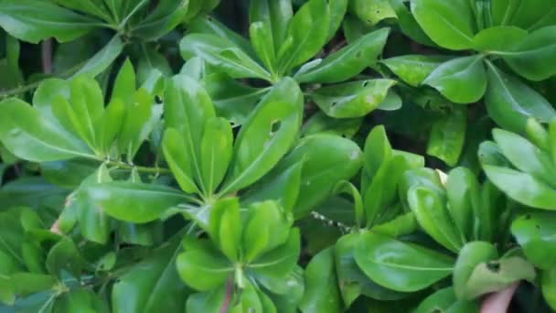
* **lens-to-glossy leaf at (265, 135) distance (centimeters):** 63.1
* **the spot at pixel (13, 9) distance from lens (centimeters):** 77.3
* **distance the spot at pixel (13, 9) to the green leaf at (187, 124) (centimeters):** 21.1
* **the glossy leaf at (265, 135) → the spot at pixel (525, 154) length (centimeters):** 15.6
